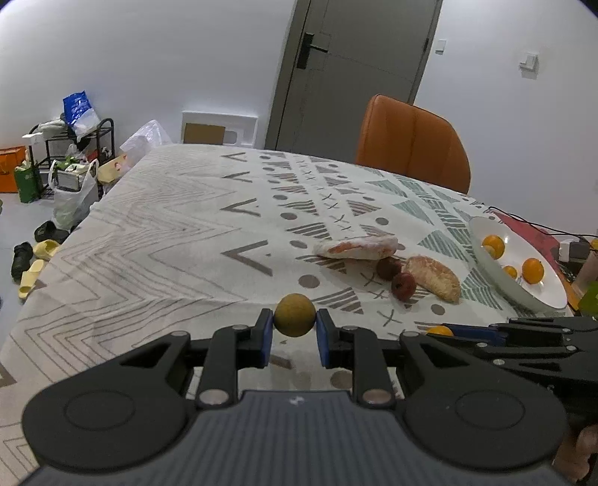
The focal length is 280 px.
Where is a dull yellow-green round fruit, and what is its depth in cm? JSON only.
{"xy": [295, 311], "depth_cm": 13.9}
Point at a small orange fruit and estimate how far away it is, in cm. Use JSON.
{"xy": [532, 270], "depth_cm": 31.0}
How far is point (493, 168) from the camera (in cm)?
96.8
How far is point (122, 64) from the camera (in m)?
1.126
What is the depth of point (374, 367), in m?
0.074
